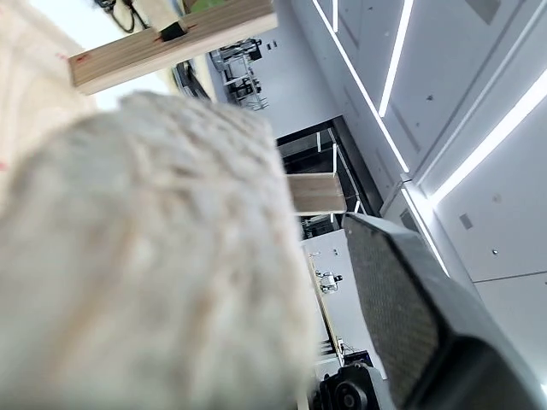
Q: How far is the surface at [261, 13] from me, looking through this camera in inches? Roughly is fine.
A: 10 in
Q: How far does the surface at [35, 107] lie from the point of view of this shot in inches? Roughly is fine.
A: 8 in
Q: Figure out the depth difference between the surface at [72, 91] and the closer surface at [479, 343]
Use inches. Roughly is fine.
A: 8 in
Q: What is the depth value of the surface at [371, 231] in inches? Roughly is fine.
A: 3 in
